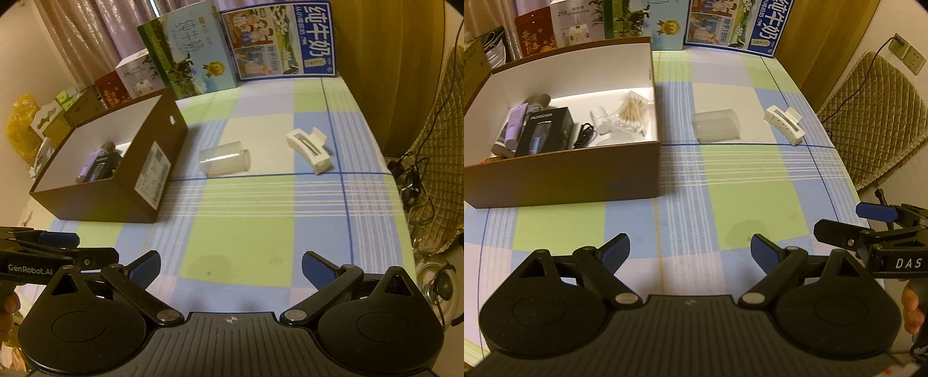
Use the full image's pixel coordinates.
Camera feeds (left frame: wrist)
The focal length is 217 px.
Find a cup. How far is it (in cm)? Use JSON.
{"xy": [225, 161], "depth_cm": 35.6}
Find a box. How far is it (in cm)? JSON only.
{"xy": [115, 191], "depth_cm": 27.4}
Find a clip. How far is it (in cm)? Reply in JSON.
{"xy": [308, 149], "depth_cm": 31.4}
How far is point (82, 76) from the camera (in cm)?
138.6
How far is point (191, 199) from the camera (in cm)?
35.3
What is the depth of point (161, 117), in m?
0.362
